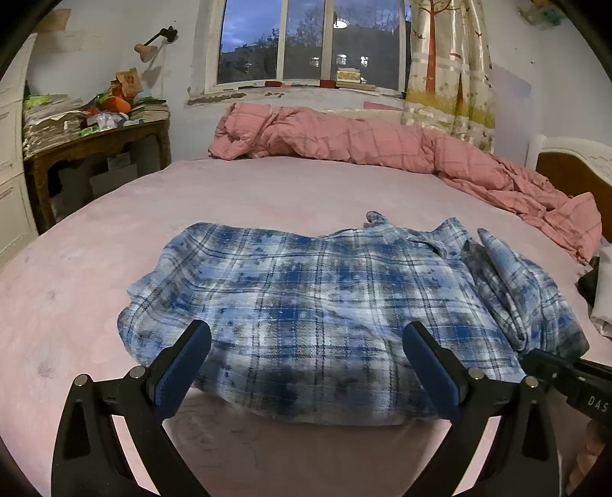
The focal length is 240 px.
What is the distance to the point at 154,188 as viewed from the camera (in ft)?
1.71

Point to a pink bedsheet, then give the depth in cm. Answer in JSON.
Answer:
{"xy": [268, 191], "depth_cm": 50.2}

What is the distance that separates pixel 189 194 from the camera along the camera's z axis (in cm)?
47.8

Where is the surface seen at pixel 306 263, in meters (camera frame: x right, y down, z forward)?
(0.002, 0.008, 0.212)

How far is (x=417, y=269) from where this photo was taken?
199mm

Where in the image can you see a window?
(310, 42)

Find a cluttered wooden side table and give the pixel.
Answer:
[96, 142]

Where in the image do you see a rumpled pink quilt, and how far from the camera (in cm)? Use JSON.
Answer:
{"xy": [383, 142], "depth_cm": 82.4}

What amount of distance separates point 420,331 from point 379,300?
0.275 ft

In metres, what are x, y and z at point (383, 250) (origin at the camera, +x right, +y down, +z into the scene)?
(0.078, -0.005, 0.227)

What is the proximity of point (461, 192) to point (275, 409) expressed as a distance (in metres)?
0.90

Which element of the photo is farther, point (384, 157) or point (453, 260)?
point (384, 157)

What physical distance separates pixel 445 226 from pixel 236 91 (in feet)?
4.24

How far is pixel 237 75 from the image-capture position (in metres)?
1.12

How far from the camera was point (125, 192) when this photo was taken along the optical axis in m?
0.51

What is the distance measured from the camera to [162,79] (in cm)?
98.7

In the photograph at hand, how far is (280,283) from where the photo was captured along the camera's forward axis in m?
0.20

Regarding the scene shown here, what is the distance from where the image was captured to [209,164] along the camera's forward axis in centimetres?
75.5

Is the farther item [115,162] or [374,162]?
[115,162]

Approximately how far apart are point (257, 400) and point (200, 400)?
0.141 feet

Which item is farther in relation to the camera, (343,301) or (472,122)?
(472,122)
